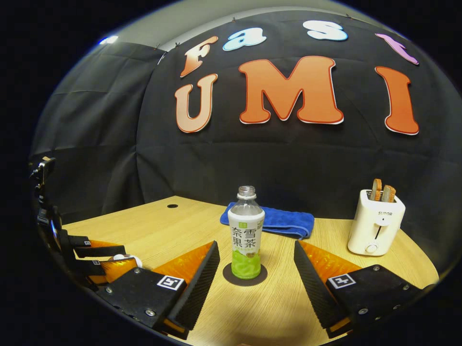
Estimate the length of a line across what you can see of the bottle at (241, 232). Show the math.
Physical size ≈ 4.6 cm
Edge pixels: (230, 232), (261, 232)
Apparent size = 261 - 230 = 31 px
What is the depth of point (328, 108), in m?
0.450
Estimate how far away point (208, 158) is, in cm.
66.9
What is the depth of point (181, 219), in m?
0.529
